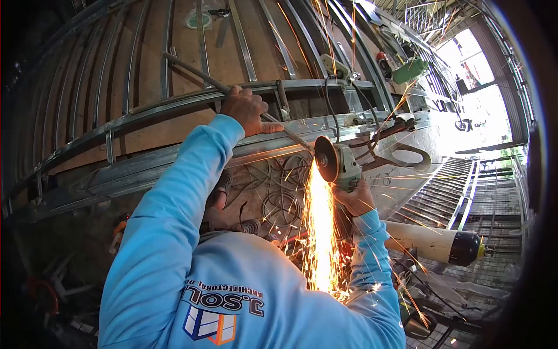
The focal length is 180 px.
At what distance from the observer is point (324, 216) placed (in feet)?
1.596

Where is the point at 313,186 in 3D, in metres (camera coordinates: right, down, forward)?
(0.117, 0.048, 0.455)

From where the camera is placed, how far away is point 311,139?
43.9 centimetres

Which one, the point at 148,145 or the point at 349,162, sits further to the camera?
the point at 148,145

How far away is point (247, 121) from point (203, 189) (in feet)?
0.533

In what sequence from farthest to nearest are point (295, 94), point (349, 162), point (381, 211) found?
point (381, 211) → point (295, 94) → point (349, 162)

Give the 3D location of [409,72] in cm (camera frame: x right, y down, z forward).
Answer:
(74.3, -50.3, 62.2)

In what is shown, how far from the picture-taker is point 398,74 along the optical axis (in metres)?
0.696

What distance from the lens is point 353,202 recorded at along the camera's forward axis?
14.39 inches

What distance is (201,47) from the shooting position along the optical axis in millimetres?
390

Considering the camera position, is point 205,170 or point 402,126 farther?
point 402,126

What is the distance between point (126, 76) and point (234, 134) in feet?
1.238

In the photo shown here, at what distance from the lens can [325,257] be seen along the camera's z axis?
53.3 centimetres

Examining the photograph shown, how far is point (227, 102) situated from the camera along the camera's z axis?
36.7 centimetres

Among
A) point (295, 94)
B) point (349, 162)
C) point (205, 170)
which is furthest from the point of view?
point (295, 94)

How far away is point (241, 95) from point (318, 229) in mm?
429

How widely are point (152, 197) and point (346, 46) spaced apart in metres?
0.919

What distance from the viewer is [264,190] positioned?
1.254m

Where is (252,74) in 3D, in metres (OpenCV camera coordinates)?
(-0.043, -0.252, 0.437)

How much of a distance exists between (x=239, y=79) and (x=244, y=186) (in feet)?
2.683

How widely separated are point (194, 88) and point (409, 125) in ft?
2.269

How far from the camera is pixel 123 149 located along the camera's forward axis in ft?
1.346

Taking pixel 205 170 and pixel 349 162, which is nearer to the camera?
pixel 205 170
